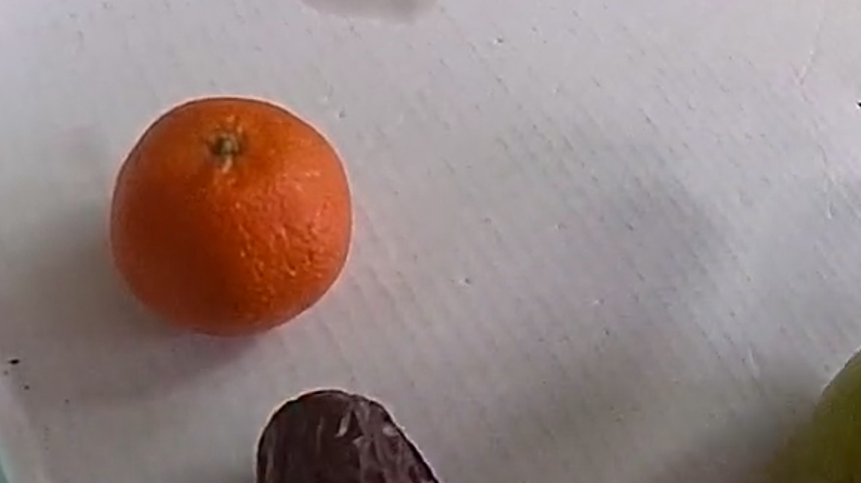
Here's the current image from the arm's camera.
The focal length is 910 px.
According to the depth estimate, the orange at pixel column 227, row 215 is 13.1 centimeters from the camera.
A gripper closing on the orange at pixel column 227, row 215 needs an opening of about 3.8 centimeters.
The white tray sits 19.9 centimeters from the camera.
